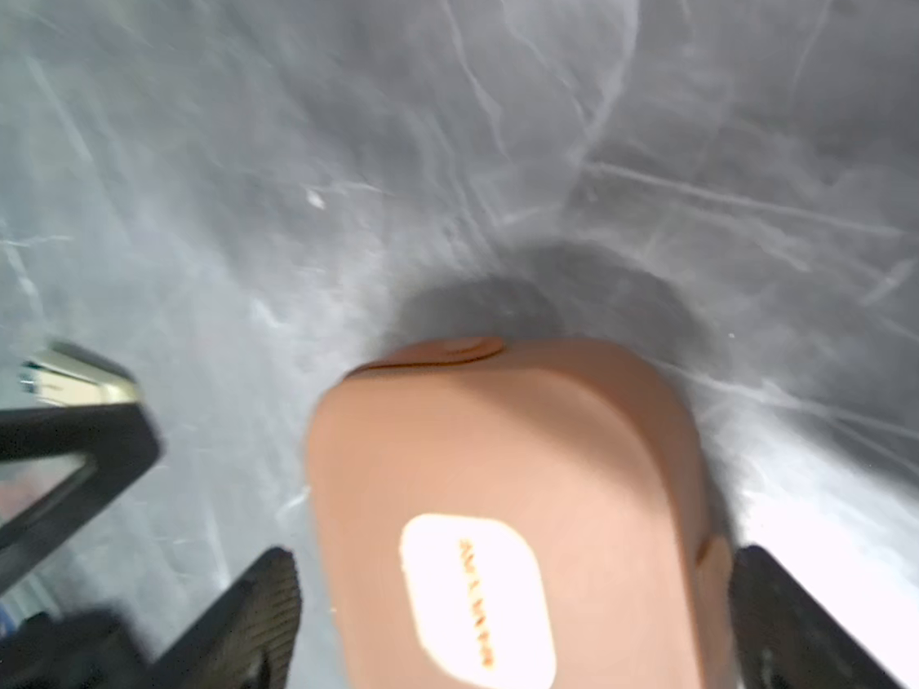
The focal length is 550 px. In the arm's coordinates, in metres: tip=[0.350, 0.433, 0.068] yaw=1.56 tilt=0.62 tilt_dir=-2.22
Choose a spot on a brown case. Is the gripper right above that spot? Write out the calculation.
Brown case: pixel (521, 553)
Where the gripper would land: (543, 519)
Offset right in the image ≈ -0.005 m
Offset up in the image ≈ -0.009 m
Image right, in the arm's axes = (cos(yaw), sin(yaw)) = (cos(1.56), sin(1.56)) = (0.011, 1.000)
Image up, in the arm's axes = (-sin(yaw), cos(yaw)) = (-1.000, 0.011)
Move = offset right × image right + offset up × image up = -0.005 × (0.011, 1.000) + (-0.009) × (-1.000, 0.011) = (0.009, -0.005) m
Target = tip + move = (0.350, 0.433) + (0.009, -0.005) = (0.359, 0.428) m
Length of the move = √(0.009² + (-0.005)²) = 0.010 m
Lined up (within 0.02 m)? 0.010 < 0.02, so yes
